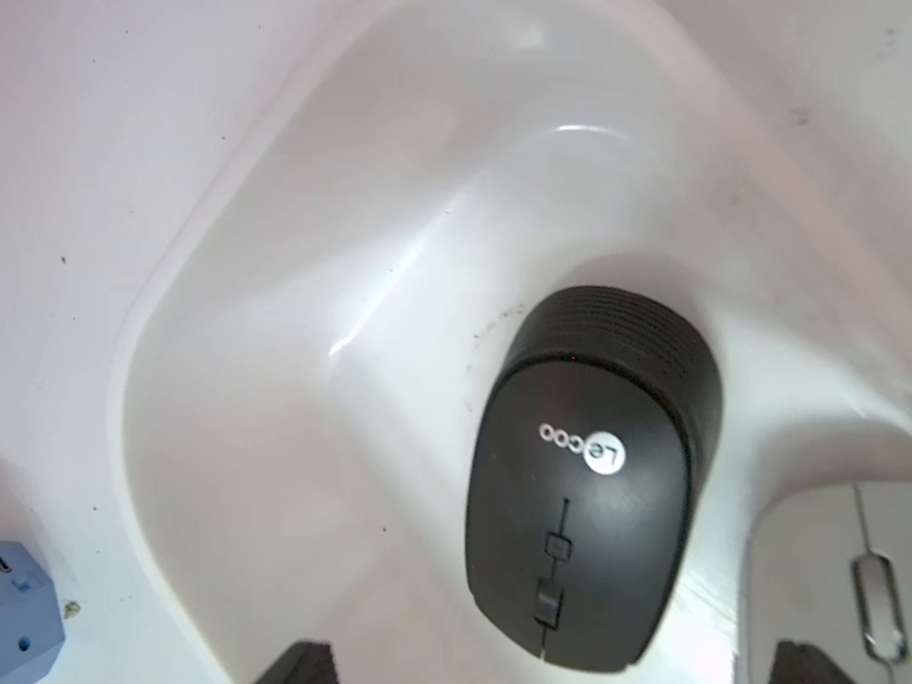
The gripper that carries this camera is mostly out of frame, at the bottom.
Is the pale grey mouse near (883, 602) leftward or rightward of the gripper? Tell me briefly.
Confirmed: right.

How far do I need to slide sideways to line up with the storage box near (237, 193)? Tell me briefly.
6.8 cm to the left, roughly.

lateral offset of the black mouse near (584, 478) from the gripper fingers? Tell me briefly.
I'd say 0.9 cm to the right.

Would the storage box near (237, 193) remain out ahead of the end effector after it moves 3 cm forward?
yes

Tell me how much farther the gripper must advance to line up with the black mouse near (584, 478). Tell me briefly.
That'd be 5.5 cm.

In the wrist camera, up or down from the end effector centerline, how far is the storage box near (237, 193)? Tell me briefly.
It's 5.3 cm up.

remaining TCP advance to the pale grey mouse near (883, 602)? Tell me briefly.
Approx. 2.9 cm.

